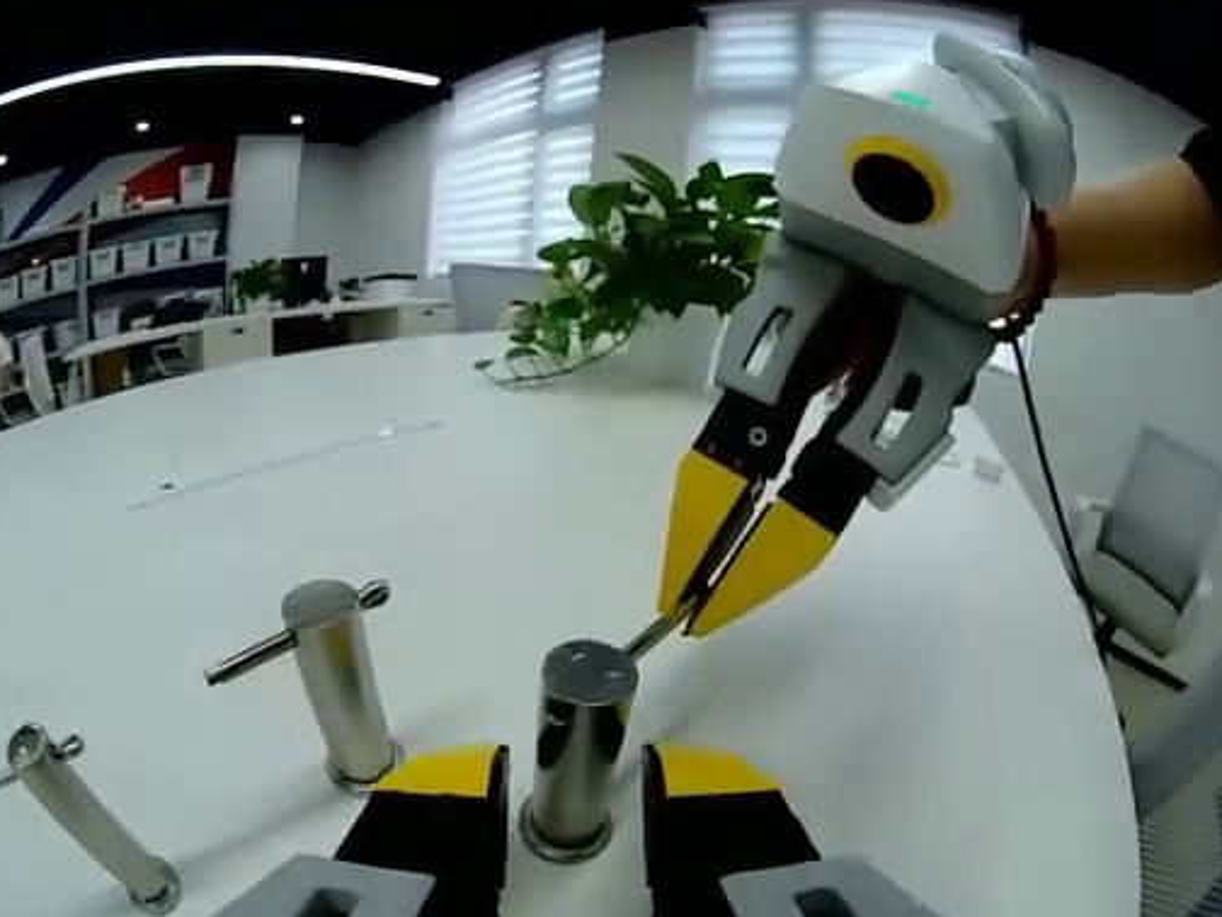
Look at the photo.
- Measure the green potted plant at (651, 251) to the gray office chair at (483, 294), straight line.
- 106.1 cm.
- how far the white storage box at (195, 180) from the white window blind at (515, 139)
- 316.8 cm.
